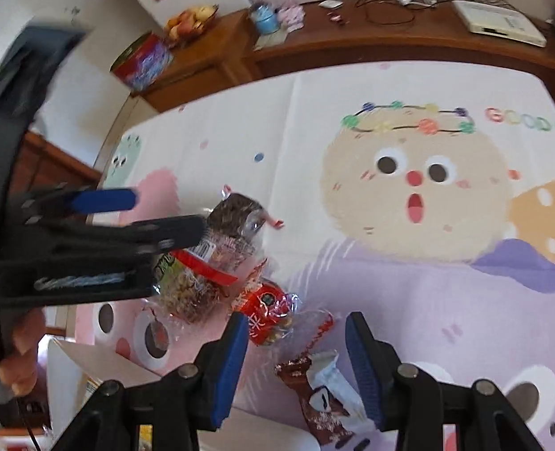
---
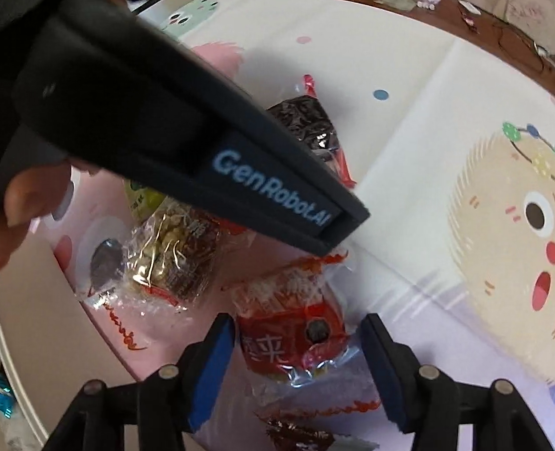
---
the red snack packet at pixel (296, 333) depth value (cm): 10.1
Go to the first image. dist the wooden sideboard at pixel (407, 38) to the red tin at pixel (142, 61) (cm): 92.5
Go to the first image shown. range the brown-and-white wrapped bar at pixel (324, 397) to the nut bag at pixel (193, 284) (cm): 13.8
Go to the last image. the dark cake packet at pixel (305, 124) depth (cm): 13.4
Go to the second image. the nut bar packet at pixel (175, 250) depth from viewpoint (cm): 12.5
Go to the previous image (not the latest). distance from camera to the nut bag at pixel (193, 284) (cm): 21.9
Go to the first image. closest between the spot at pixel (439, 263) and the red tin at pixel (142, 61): spot at pixel (439, 263)
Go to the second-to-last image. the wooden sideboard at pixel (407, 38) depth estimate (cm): 65.0
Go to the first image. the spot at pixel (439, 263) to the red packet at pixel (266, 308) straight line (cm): 13.2
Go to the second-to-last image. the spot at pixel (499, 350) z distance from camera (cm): 13.1
